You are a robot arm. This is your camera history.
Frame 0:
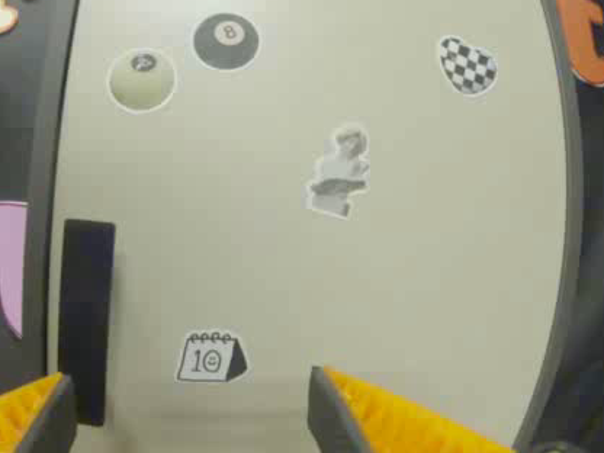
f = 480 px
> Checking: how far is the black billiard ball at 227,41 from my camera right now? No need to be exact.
23 cm
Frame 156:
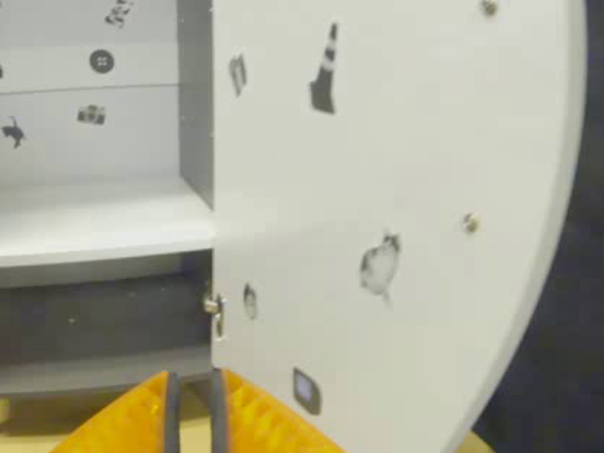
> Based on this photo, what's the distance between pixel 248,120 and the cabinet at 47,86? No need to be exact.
42 cm
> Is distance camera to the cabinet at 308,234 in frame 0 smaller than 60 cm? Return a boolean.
true
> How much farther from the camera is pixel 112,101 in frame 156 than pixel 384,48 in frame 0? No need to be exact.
42 cm
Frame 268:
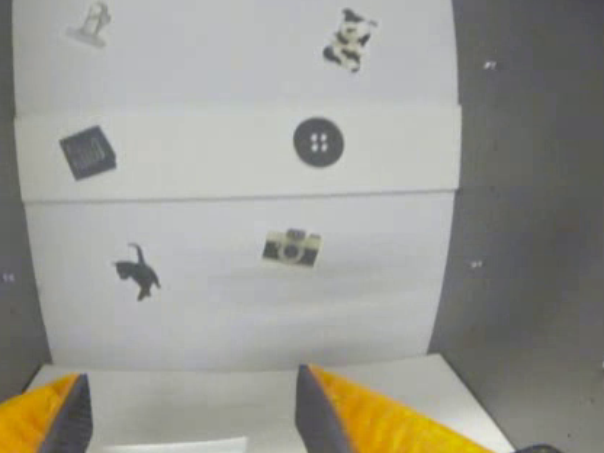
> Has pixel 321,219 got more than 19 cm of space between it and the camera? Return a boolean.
true
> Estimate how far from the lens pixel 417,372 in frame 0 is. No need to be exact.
25 cm
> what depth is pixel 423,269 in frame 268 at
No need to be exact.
39 cm
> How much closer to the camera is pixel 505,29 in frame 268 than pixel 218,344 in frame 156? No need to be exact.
28 cm
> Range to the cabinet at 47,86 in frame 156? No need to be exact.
61 cm
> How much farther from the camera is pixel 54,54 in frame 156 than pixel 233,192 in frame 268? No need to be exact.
25 cm
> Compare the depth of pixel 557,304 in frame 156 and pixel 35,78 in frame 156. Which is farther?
pixel 557,304 in frame 156
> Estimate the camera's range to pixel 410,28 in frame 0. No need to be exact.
25 cm
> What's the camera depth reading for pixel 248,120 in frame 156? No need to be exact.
39 cm
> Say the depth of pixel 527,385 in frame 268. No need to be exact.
27 cm
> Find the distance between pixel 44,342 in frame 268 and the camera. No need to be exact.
35 cm
